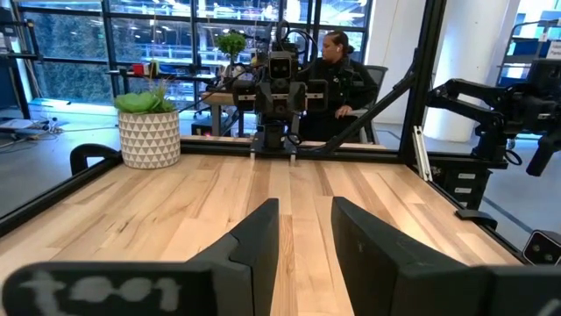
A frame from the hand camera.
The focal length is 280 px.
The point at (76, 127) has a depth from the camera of 12.1 feet.
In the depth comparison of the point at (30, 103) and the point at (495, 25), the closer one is the point at (495, 25).
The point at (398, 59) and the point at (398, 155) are 12.3 feet apart.
